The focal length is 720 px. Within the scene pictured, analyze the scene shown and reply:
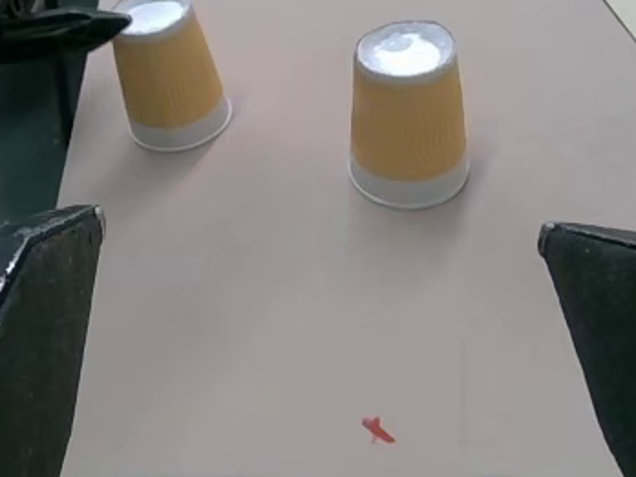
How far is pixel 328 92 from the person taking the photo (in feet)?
1.63

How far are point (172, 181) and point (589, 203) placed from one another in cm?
24.4

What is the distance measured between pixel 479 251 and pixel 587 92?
0.513 feet

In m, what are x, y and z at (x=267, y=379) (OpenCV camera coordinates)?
(-0.024, 0.066, 0.347)

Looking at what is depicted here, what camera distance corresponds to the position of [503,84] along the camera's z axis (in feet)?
1.59

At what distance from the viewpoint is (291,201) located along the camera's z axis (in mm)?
427

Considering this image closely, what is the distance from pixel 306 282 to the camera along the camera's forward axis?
1.267ft

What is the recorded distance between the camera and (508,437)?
320 millimetres

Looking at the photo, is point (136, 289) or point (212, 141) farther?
point (212, 141)

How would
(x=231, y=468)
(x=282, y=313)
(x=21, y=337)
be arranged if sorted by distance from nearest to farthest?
1. (x=21, y=337)
2. (x=231, y=468)
3. (x=282, y=313)

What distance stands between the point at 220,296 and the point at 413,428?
0.399 ft

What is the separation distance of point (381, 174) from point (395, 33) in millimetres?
77

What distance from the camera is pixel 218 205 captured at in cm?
42.9

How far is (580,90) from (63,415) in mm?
454

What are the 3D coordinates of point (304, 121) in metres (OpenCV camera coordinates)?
(-0.009, -0.078, 0.476)

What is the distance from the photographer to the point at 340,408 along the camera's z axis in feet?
1.10

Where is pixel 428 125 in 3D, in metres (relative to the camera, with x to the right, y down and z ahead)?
(0.057, -0.060, 0.378)

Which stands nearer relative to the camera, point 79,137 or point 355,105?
point 355,105

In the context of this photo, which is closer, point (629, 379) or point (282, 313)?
point (629, 379)

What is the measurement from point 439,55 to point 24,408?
0.33 metres

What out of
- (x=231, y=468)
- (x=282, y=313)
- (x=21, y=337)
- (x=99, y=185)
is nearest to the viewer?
(x=21, y=337)

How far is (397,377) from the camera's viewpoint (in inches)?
13.53

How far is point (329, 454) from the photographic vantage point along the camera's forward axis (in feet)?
1.05
